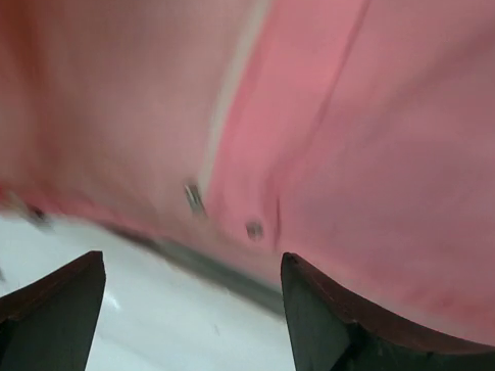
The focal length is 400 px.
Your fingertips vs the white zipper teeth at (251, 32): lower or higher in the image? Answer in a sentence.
The fingertips are lower in the image.
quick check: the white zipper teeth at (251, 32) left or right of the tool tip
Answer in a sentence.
The white zipper teeth at (251, 32) lies to the gripper's right.
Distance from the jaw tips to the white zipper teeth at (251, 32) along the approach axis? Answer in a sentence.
Counting only the direction the gripper points, the white zipper teeth at (251, 32) is ahead of the jaw tips by 11.3 cm.
